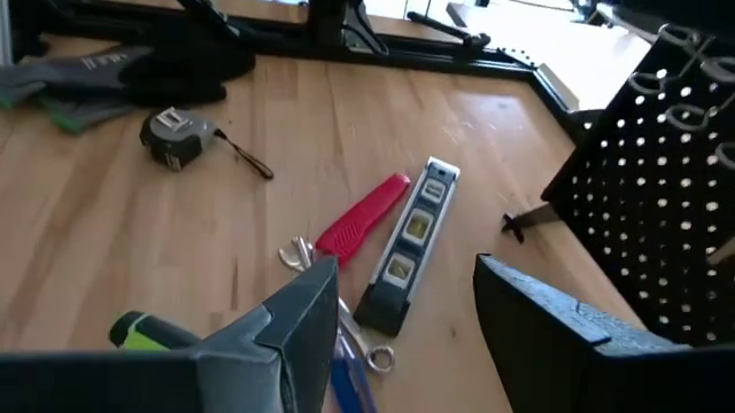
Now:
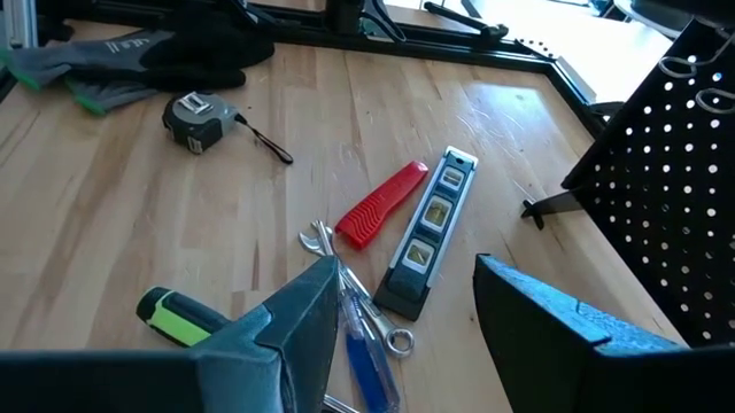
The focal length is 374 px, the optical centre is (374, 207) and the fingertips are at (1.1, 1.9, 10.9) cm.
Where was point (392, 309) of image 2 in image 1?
[372, 325]
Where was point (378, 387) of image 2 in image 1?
[358, 407]
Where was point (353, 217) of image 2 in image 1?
[333, 232]
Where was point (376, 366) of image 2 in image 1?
[355, 386]
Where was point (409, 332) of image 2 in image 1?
[390, 348]
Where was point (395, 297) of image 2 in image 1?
[376, 313]
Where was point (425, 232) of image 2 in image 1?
[406, 245]
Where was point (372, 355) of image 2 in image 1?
[351, 374]
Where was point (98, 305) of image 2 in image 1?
[71, 329]
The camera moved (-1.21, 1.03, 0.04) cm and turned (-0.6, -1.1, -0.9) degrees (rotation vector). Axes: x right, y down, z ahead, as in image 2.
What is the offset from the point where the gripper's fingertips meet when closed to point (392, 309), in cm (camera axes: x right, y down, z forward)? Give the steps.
Same point in image 1: (372, 325)
Lens distortion: small
With the camera's turn undone = (372, 325) rotated by (0.6, 1.1, 0.9) degrees = (377, 321)
Disparity in x = 377 - 392 = -15 px
Pixels from centre = 377 - 374 = 3 px
Depth = (focal length * move right - pixels from centre * move ahead) / disparity = (374 * (-1.21) - 3 * 0.04) / (-15) = (-452.54 - 0.12) / (-15) = -452.66 / (-15) = 30.2 cm
Right of the camera = (x - centre x) * depth / focal length = (392 - 374) * 30.2 / 374 = 1.5 cm
Down from the camera = (y - centre y) * depth / focal length = (309 - 207) * 30.2 / 374 = 8.2 cm
Offset = (right, down, depth) - fingertips = (1.5, 8.2, 30.2) - (1.1, 1.9, 10.9) = (0.4, 6.3, 19.3) cm
Would the fingertips close on that exact spot? no
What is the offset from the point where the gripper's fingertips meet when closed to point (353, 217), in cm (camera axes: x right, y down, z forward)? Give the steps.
Same point in image 1: (333, 232)
Lens distortion: small
With the camera's turn undone = (333, 232) rotated by (0.6, 1.1, 0.9) degrees = (340, 227)
Disparity in x = 340 - 353 = -13 px
Pixels from centre = 340 - 374 = -34 px
Depth = (focal length * move right - pixels from centre * move ahead) / disparity = (374 * (-1.21) - (-34) * 0.04) / (-13) = (-452.54 - (-1.36)) / (-13) = -451.18 / (-13) = 34.7 cm
Right of the camera = (x - centre x) * depth / focal length = (353 - 374) * 34.7 / 374 = -1.9 cm
Down from the camera = (y - centre y) * depth / focal length = (217 - 207) * 34.7 / 374 = 0.9 cm
Offset = (right, down, depth) - fingertips = (-1.9, 0.9, 34.7) - (1.1, 1.9, 10.9) = (-3.0, -1.0, 23.8) cm
Would the fingertips close on that exact spot? no
